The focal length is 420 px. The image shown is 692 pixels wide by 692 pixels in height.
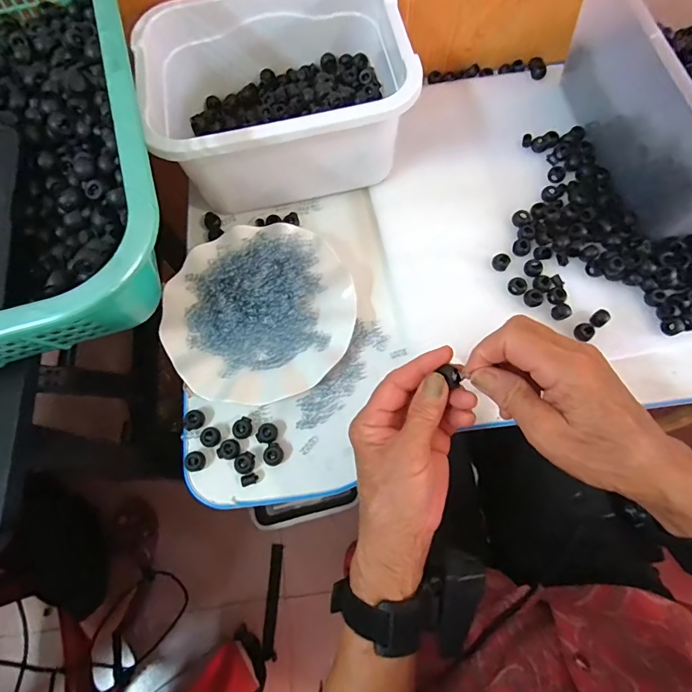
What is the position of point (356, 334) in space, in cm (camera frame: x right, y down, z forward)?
(1.0, -1.2, 41.8)

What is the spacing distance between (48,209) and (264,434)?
0.817 feet

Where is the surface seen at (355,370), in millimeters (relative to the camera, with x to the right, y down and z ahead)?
(10, 23, 409)

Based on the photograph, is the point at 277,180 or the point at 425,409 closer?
the point at 425,409

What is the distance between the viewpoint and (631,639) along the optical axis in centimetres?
34.8

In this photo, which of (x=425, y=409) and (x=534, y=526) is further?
(x=534, y=526)

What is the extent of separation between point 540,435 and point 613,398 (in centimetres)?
4.5

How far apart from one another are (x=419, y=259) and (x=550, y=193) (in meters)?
0.164

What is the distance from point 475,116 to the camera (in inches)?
20.09

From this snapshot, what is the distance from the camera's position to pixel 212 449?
1.266 ft

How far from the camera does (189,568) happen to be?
3.169ft

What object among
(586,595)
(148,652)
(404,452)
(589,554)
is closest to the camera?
(404,452)

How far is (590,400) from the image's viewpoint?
23.8 centimetres

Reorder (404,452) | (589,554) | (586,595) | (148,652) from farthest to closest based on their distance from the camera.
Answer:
(148,652) → (589,554) → (586,595) → (404,452)

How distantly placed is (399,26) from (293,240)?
218mm

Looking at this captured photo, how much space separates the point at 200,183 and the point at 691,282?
0.495 meters

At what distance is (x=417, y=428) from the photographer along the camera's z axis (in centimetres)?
28.3

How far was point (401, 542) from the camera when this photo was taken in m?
0.280

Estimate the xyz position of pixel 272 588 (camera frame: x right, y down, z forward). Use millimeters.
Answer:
(-162, 534, 941)

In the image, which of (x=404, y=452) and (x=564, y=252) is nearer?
(x=404, y=452)

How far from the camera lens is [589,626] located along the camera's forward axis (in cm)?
35.6

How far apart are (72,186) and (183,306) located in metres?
0.137

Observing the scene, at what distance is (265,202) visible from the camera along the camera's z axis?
1.504ft
